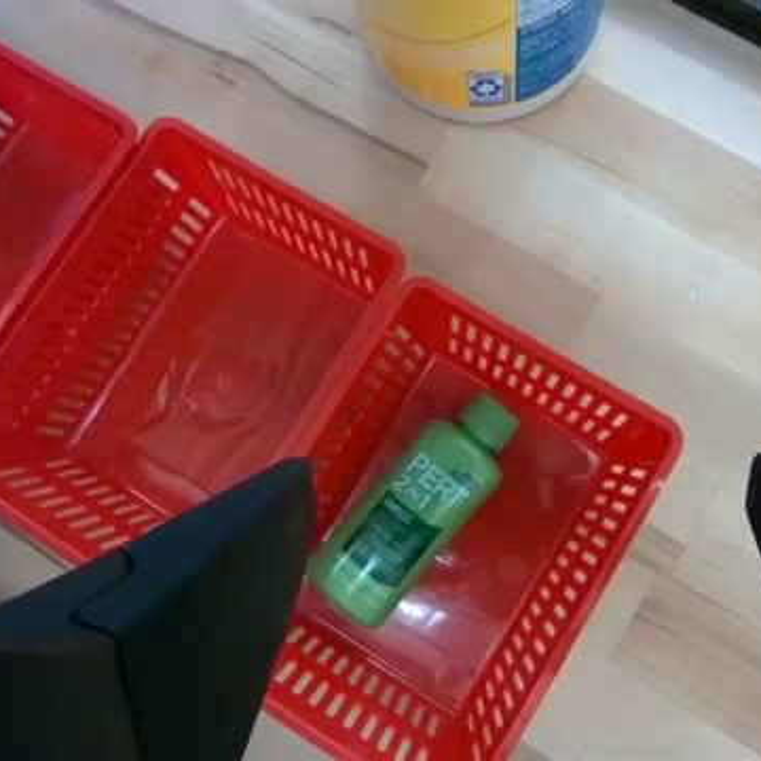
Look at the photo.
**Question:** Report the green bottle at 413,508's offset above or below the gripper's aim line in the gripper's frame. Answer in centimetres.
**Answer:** down 8.2

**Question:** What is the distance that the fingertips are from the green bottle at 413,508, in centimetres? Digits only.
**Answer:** 16.0

